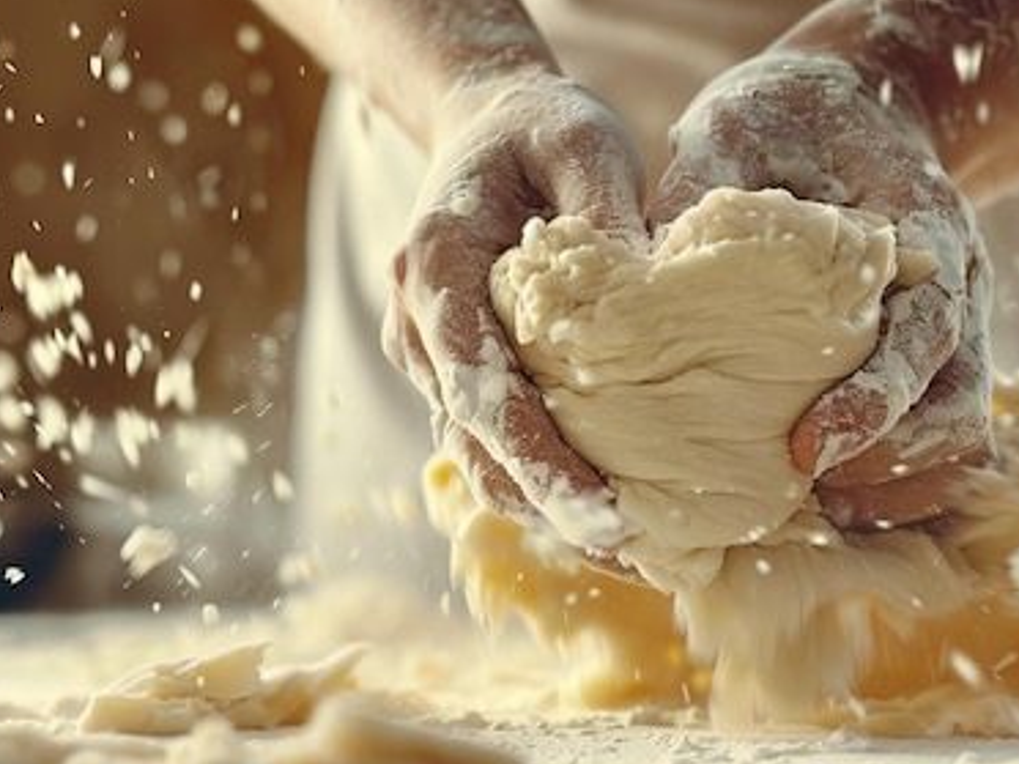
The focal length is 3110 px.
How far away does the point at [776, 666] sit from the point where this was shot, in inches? 42.1
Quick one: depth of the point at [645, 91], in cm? 137.3
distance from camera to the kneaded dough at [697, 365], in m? 1.012
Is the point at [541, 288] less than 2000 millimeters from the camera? yes
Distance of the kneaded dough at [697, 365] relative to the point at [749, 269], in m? 0.039
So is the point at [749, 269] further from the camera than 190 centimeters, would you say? no
